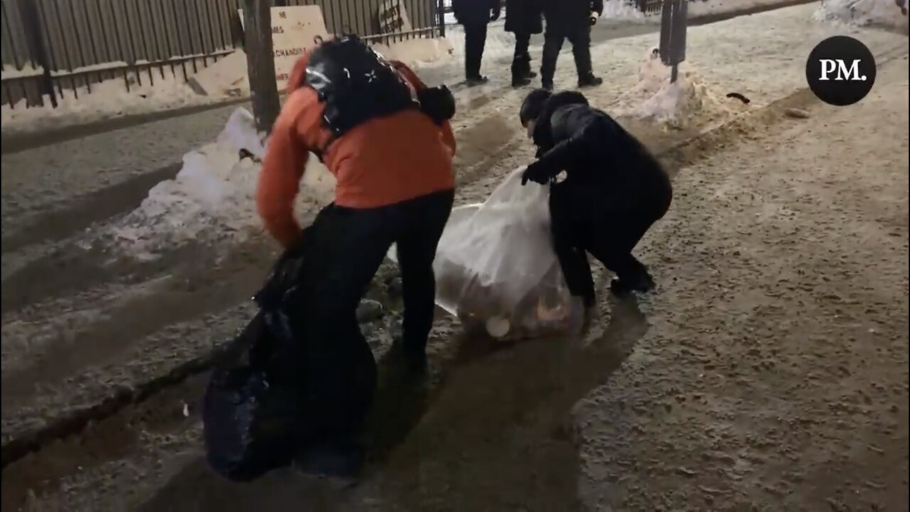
[request] Tell me how far into the scene the person in orange jacket seen at 365,210 sits, measured from the camera. Use m. Roughly is fine.
[reply] Estimated at 4.5 m.
[request] Quick one: the black boot seen at 331,460 nearer the lens than pixel 567,317?
[reply] Yes
[request] The black snow pants seen at 346,291 — depth in m? Roughly is fine.
[reply] Close to 4.5 m.
[request] How far away from the viewer does the black garbage bag seen at 260,387 sit in m? Roughly is fine.
[reply] Around 4.5 m.
[request] How far away from the viewer does pixel 529,60 sit in m? Roughly is fine.
[reply] I'd say 6.1 m.
[request] Distance between the black boot seen at 331,460 and the black garbage bag seen at 260,387 please
Use m. Roughly is fine.
[reply] I get 0.4 m.
[request] Compute the depth of pixel 385,99 in camera coordinates. Use m. Roughly is fine.
[reply] Approximately 4.4 m.
[request] What's the z-distance of pixel 564,315 from the camera in m? Roughly is fine.
[reply] Pixel 564,315 sits about 5.6 m away.
